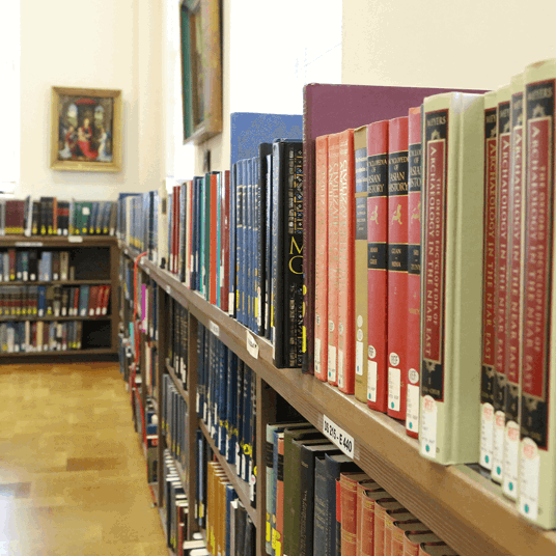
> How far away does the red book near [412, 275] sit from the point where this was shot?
0.881 meters
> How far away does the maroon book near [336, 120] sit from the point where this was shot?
1.114 meters
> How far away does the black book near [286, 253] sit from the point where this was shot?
1.175 meters
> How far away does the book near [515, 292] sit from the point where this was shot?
0.754 meters
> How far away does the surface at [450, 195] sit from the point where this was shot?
0.810 meters
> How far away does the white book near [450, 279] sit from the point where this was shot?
0.817 meters
